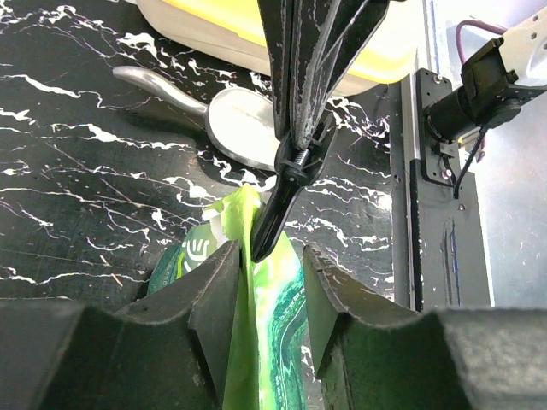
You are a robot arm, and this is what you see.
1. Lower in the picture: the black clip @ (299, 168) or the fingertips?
The fingertips are lower in the picture.
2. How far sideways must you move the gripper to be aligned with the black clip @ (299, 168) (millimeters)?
Maybe 13mm right.
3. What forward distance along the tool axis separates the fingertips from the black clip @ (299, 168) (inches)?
1.3in along the approach axis.
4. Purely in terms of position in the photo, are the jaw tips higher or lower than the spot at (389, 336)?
In the photo, the jaw tips appear higher than the spot at (389, 336).
